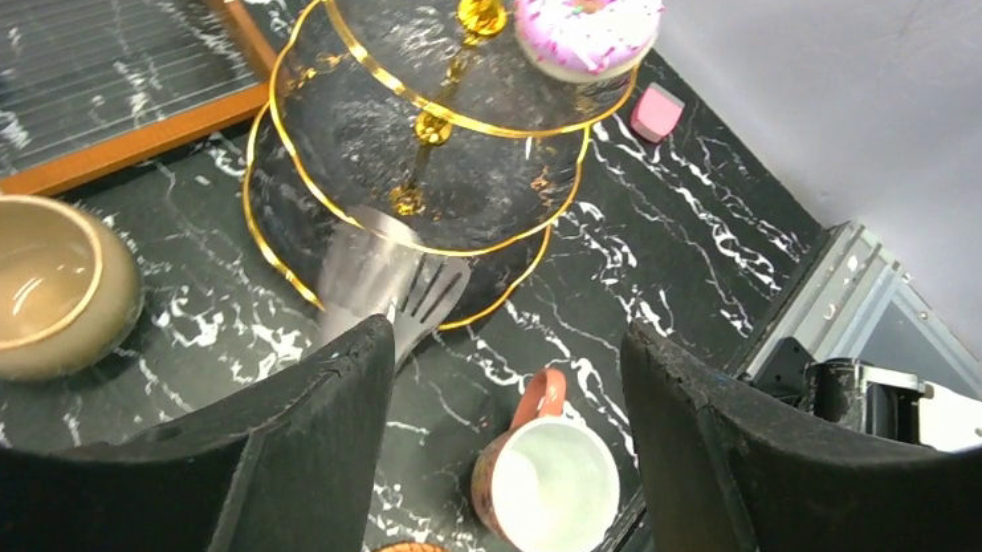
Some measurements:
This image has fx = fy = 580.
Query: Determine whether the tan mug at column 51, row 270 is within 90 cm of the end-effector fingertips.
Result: yes
